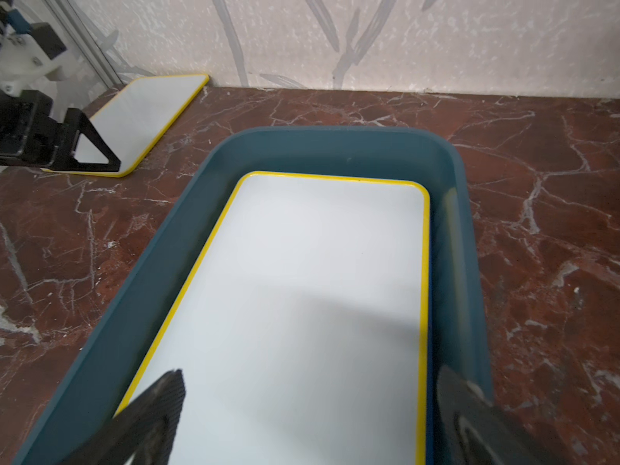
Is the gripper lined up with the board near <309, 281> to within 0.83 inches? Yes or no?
No
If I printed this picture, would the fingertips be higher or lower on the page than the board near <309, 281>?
In the picture, the fingertips appear lower than the board near <309, 281>.
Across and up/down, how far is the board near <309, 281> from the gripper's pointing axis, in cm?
Shift 0.2 centimeters left and 4.9 centimeters down.
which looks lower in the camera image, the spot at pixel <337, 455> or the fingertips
The spot at pixel <337, 455> is lower in the camera image.
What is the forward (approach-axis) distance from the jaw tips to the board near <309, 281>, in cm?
Around 12.4 centimeters to go.
